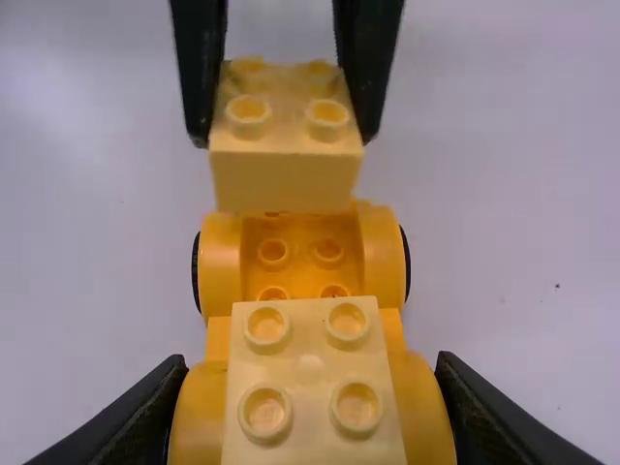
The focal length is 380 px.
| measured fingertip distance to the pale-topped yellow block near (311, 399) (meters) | 0.03 |
